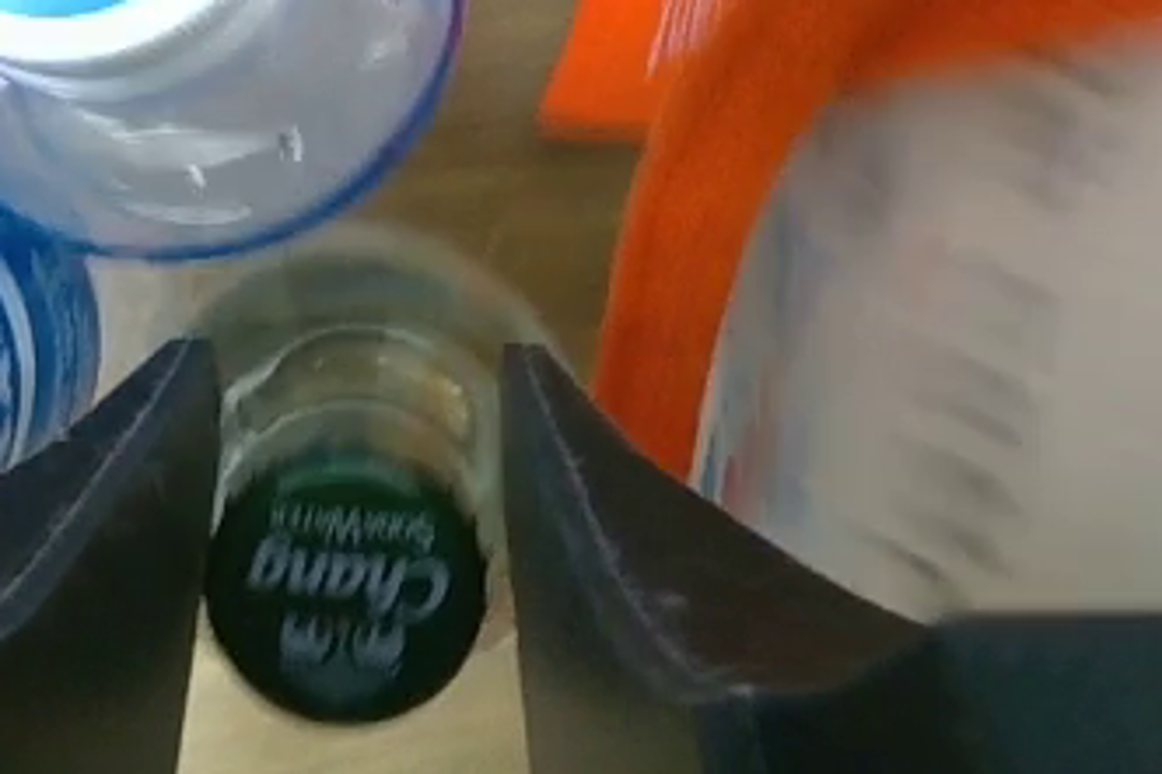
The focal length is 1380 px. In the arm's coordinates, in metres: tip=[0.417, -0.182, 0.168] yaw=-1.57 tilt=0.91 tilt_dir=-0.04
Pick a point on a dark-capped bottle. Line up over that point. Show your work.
Dark-capped bottle: pixel (348, 576)
Going straight down, the gripper lands at: (356, 378)
Error right in the picture: about -0.001 m
Error up in the picture: about -0.017 m
Picture right, in the arm's axes = (cos(yaw), sin(yaw)) = (cos(-1.57), sin(-1.57)) = (0.001, -1.000)
Picture up, in the arm's axes = (-sin(yaw), cos(yaw)) = (1.000, 0.001)
Move = error right * picture right + error up * picture up = -0.001 * (0.001, -1.000) + (-0.017) * (1.000, 0.001) = (-0.017, 0.001) m
New position = tip + move = (0.417, -0.182) + (-0.017, 0.001) = (0.400, -0.181) m
Length of the move = sqrt((-0.017)^2 + 0.001^2) = 0.017 m
Lined up before the move (within 0.02 m)? 0.017 < 0.02, so yes
